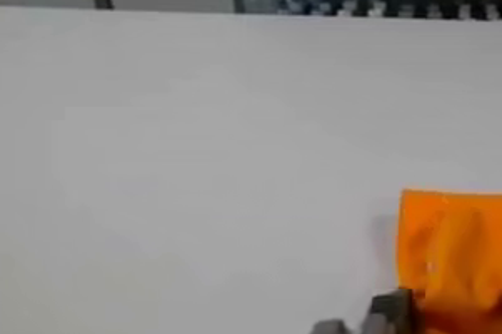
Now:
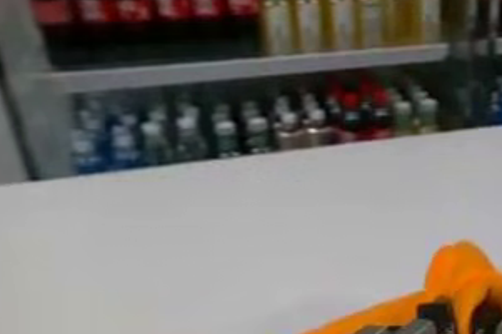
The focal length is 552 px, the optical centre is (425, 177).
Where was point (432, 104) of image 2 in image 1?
out of view
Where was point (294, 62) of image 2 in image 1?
out of view
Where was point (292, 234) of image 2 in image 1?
[481, 85]
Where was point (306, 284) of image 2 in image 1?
[491, 125]
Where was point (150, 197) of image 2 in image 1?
[353, 40]
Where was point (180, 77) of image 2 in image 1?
out of view
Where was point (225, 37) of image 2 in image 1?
out of view
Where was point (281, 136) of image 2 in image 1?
hidden
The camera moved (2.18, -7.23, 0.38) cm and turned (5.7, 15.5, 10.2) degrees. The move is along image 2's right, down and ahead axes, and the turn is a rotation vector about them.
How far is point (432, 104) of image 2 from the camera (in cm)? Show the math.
Match in image 1: out of view, so can't triangulate
Estimated depth: about 141.6 cm
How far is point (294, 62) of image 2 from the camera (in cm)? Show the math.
Match in image 1: out of view, so can't triangulate
Estimated depth: about 122.2 cm
